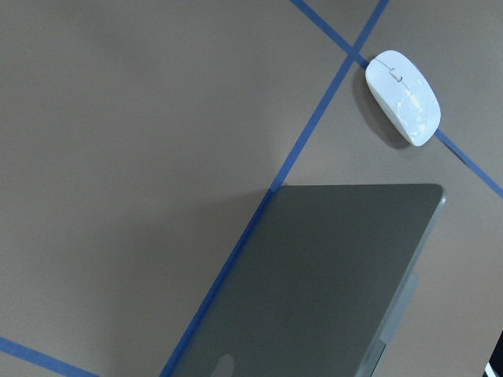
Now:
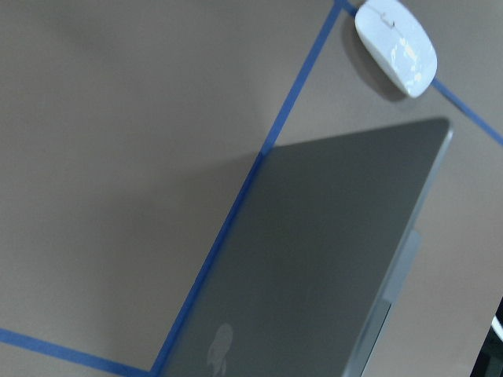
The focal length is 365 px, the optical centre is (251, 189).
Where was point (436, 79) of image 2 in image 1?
[439, 130]
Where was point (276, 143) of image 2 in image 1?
[285, 181]
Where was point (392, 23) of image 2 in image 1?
[400, 77]
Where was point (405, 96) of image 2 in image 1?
[409, 145]
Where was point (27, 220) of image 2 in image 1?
[49, 239]
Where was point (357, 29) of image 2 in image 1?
[368, 81]
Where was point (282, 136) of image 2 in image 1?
[291, 174]
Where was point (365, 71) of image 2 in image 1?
[372, 119]
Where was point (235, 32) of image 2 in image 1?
[254, 77]
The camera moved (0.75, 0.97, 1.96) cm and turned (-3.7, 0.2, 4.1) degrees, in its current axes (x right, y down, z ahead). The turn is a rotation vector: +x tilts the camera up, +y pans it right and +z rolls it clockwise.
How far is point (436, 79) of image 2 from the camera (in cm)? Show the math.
Match in image 1: (439, 130)
Lens distortion: small
Corrected for the turn = (439, 130) rotated by (3.7, -0.2, -4.1) degrees = (434, 92)
Shift in y = 92 − 79 = 13 px
Pixels from centre = 92 − 189 = -97 px
Depth = (focal length × move down − pixels from centre × move ahead) ÷ shift = (365 × 0.97 − (-97) × 1.96) ÷ 13 = (354.05 − (-190.12)) ÷ 13 = 544.17 ÷ 13 = 41.9 cm
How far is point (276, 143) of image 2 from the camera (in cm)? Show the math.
Match in image 1: (285, 181)
Lens distortion: small
Corrected for the turn = (285, 181) rotated by (3.7, -0.2, -4.1) degrees = (282, 155)
Shift in y = 155 − 143 = 12 px
Pixels from centre = 155 − 189 = -34 px
Depth = (focal length × move down − pixels from centre × move ahead) ÷ shift = (365 × 0.97 − (-34) × 1.96) ÷ 12 = (354.05 − (-66.64)) ÷ 12 = 420.69 ÷ 12 = 35.1 cm
